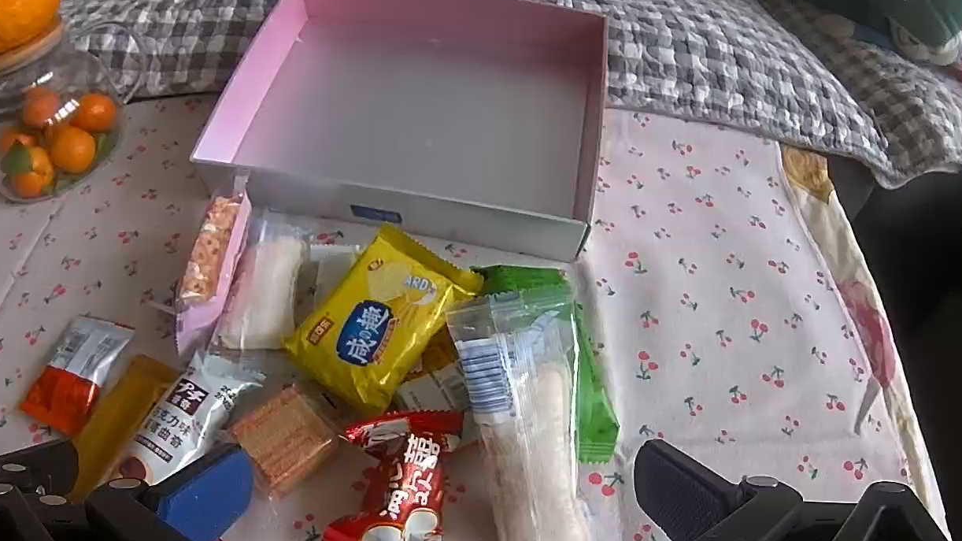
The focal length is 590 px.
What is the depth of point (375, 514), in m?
0.227
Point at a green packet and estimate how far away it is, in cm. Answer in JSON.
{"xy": [594, 416], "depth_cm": 25.1}
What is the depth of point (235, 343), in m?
0.285
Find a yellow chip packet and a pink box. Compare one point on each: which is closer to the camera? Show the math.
Yellow chip packet: at (367, 334), depth ≈ 27.7 cm
Pink box: at (424, 110), depth ≈ 41.4 cm
Comparison: 27.7 < 41.4
Closer: yellow chip packet
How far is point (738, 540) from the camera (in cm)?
6.9
